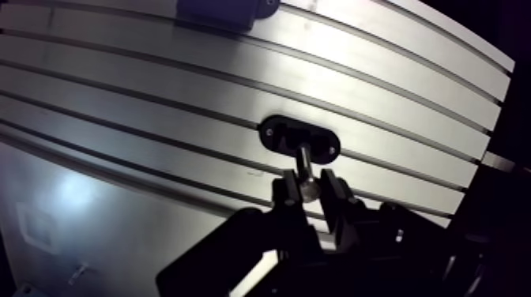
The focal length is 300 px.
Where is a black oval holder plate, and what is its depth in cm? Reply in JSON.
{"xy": [286, 133], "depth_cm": 35.6}
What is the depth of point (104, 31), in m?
0.33
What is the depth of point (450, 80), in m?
0.34
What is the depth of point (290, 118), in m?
0.37
